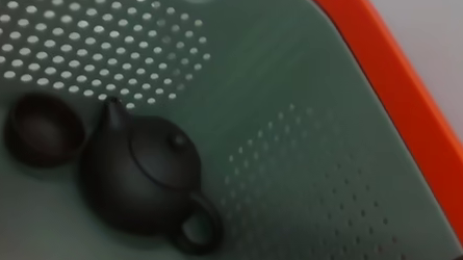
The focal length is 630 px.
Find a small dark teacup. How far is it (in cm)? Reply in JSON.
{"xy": [46, 127], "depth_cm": 38.1}
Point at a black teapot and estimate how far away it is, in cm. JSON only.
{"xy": [144, 174], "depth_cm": 36.3}
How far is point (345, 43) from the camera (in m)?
0.351
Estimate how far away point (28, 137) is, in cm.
36.9
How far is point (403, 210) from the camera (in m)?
0.306
